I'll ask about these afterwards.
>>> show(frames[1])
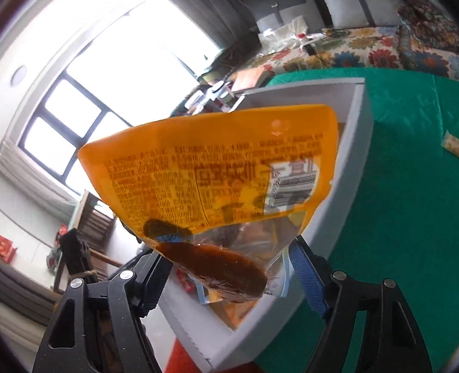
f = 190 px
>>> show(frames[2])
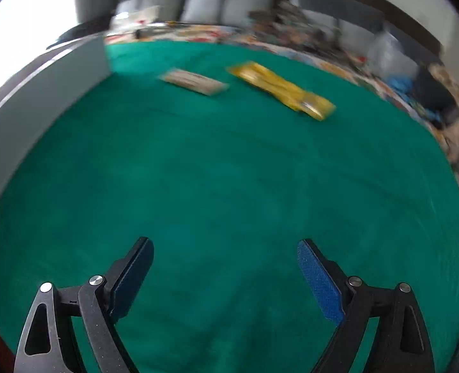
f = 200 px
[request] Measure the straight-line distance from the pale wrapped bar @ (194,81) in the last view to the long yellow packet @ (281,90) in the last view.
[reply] 124 mm
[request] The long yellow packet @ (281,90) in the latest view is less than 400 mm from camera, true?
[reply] yes
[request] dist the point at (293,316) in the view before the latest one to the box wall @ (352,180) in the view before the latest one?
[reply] 197 mm
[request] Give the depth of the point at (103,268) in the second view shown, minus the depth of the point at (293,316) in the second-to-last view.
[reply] -81 mm
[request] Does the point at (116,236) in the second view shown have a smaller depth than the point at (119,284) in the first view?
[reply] no
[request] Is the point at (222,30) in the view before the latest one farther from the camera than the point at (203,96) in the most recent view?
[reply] yes
